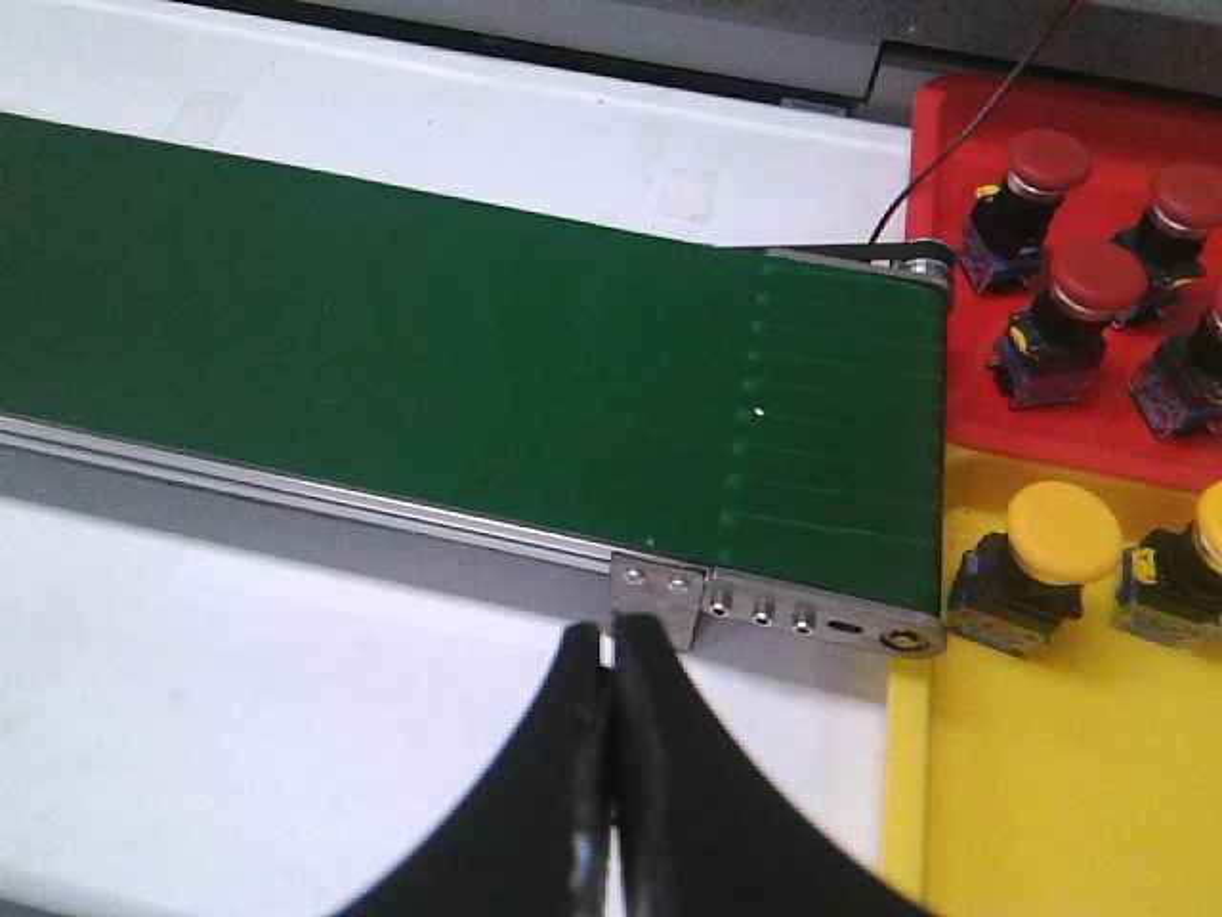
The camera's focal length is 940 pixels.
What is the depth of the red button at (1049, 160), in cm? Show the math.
Real span: about 3.5 cm
Opposite edges: (1009, 160), (1091, 160)
Span in the image = 1091 - 1009 = 82 px
Distance = focal length * real span / span in the image = 940 * 3.5 / 82 = 40.1 cm
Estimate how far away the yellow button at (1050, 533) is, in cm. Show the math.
Real span: about 3.6 cm
Opposite edges: (1009, 533), (1119, 533)
Span in the image = 1119 - 1009 = 110 px
Distance = focal length * real span / span in the image = 940 * 3.6 / 110 = 30.8 cm
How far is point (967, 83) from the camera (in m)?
0.522
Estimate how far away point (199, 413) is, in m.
0.341
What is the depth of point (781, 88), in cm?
56.1
